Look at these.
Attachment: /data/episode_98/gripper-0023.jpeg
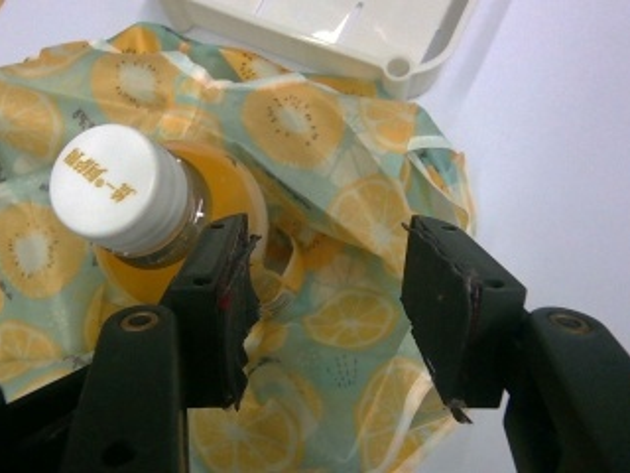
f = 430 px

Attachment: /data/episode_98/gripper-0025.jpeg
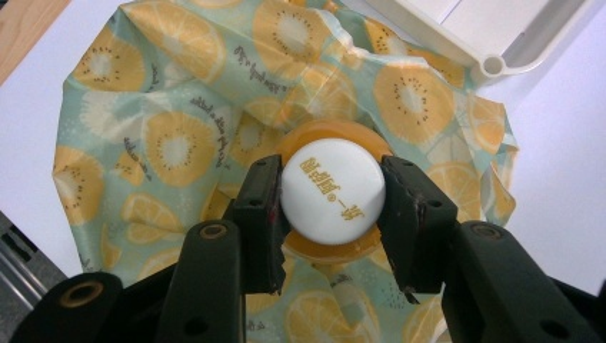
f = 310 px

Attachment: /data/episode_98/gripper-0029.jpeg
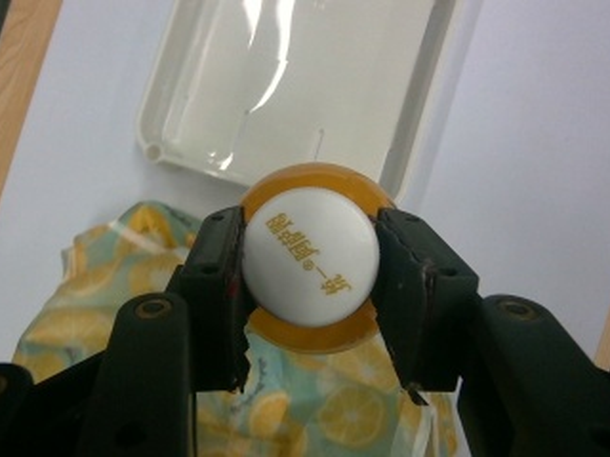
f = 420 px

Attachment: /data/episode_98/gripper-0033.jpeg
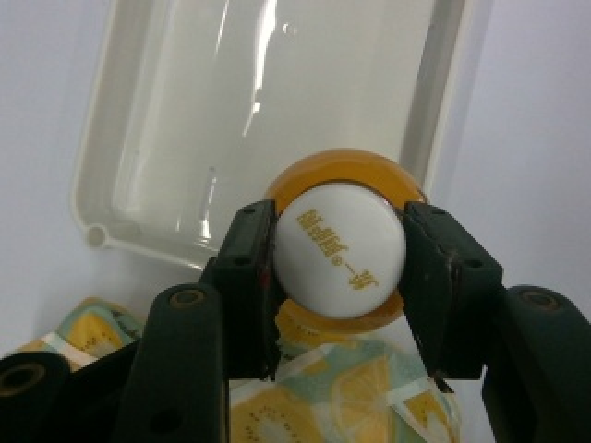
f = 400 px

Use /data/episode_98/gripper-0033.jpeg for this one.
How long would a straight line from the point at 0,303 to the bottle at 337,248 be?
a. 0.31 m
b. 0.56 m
a
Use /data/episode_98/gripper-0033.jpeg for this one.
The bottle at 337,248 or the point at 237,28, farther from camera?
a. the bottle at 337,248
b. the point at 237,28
b
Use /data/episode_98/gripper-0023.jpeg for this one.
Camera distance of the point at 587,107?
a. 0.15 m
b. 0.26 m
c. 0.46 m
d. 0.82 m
b
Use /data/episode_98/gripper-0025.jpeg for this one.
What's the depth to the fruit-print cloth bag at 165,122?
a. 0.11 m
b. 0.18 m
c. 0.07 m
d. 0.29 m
b
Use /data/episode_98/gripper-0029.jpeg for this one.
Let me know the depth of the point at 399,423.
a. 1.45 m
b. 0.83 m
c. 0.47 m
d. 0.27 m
d
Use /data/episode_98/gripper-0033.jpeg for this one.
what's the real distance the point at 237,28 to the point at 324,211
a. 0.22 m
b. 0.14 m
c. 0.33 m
a
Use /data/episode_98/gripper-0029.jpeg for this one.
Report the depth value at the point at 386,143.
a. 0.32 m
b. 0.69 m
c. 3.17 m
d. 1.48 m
a
